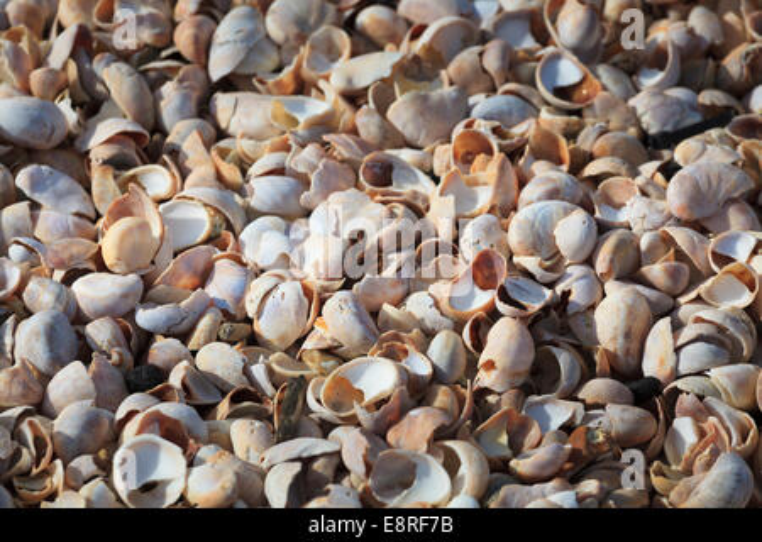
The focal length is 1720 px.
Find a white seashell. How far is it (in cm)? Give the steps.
Location: (414, 476)
Edge pixels: (371, 473), (451, 486)
Size in the image = sqrt((451 - 371)^2 + (486 - 473)^2) = 81 px
True size: about 3.1 cm
Depth = focal length * true size / size in the image = 1720 * 3.1 / 81 = 65.8 cm
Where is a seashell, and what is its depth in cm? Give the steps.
Location: (623, 329)
Edge pixels: (623, 288), (625, 375)
Size in the image = sqrt((625 - 623)^2 + (375 - 288)^2) = 87 px
True size: about 3.6 cm
Depth = focal length * true size / size in the image = 1720 * 3.6 / 87 = 71.2 cm
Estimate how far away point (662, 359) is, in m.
0.70
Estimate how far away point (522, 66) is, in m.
0.84
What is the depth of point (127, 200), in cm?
76.4
